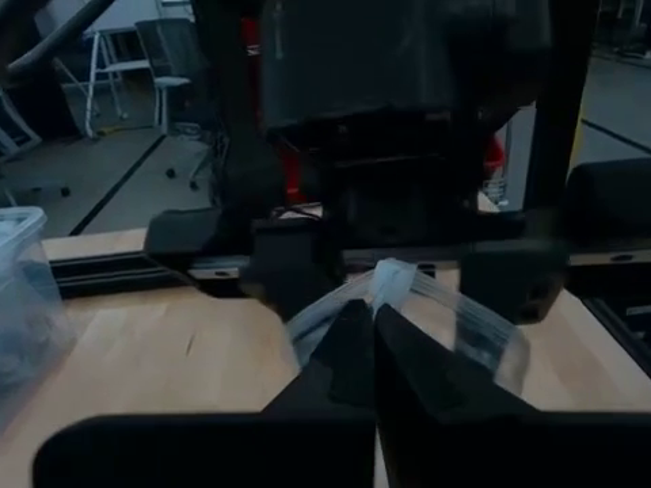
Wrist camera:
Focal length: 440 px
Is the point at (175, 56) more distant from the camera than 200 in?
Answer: no
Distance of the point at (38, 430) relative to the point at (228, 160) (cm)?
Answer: 31.4
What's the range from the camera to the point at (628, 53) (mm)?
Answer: 4933
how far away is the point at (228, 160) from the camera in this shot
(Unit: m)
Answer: 0.492
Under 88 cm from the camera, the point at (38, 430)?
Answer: yes
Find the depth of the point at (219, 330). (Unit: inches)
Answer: 18.8
